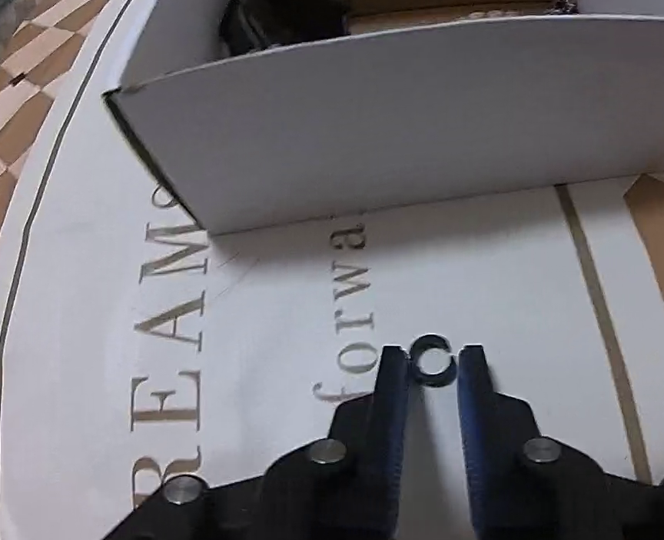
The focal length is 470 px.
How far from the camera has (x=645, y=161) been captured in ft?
0.440

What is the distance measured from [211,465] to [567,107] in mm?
144

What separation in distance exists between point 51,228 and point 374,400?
0.165 metres

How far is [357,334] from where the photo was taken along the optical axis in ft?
0.452

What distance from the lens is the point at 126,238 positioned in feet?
0.562

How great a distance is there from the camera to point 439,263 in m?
0.143

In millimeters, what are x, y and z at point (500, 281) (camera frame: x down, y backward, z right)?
(4, -136, 51)

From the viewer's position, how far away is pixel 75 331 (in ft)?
0.518

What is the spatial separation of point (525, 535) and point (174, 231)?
148 millimetres

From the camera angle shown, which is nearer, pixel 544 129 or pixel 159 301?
pixel 544 129

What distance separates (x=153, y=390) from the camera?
142 mm

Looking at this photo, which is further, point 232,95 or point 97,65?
point 97,65

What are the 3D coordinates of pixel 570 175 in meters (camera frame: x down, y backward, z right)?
(-0.032, -0.142, 0.080)

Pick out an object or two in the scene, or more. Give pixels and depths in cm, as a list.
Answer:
- white cardboard box (426, 115): 11.5 cm
- bench (287, 330): 14.3 cm

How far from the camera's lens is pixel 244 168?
131 mm

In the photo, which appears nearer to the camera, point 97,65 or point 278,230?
point 278,230

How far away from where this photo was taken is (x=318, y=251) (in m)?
0.153

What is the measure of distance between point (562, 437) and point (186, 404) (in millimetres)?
110
